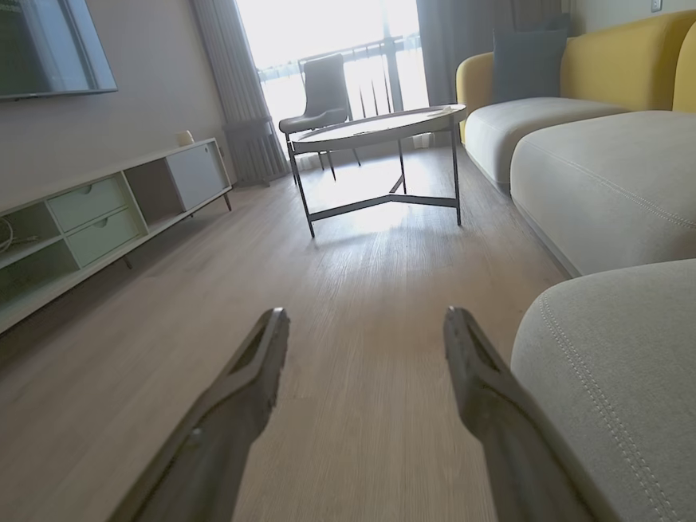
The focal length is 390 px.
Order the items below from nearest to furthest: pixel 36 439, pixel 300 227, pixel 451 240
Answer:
pixel 36 439, pixel 451 240, pixel 300 227

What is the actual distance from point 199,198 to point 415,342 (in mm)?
1882

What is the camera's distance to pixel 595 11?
2.56 m

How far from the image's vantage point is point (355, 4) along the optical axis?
3381 millimetres

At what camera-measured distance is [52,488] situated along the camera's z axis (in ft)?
2.75

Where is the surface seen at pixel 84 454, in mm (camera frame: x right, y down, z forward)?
(-597, 440, 910)

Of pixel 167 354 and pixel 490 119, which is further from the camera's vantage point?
pixel 490 119

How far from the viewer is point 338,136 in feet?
5.06

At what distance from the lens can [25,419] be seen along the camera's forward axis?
3.576 feet

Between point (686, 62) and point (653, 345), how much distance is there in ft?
5.05

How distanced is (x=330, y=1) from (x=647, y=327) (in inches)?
151.19

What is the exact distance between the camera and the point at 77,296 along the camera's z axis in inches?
74.00

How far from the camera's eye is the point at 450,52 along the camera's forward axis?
341.7 centimetres

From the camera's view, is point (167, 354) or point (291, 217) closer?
point (167, 354)

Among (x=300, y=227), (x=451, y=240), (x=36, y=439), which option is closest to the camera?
(x=36, y=439)

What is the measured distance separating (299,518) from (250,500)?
0.342 feet

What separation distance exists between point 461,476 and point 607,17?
10.003 feet

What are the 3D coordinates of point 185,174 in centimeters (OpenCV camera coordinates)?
(-94.0, -50.6, 230.9)

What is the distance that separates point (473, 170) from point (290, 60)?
217.5 centimetres

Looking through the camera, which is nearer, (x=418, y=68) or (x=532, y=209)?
(x=532, y=209)

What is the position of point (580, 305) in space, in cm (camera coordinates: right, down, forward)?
(25.8, 5.0, 42.6)

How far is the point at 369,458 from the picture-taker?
719 mm

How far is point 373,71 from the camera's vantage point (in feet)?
11.85
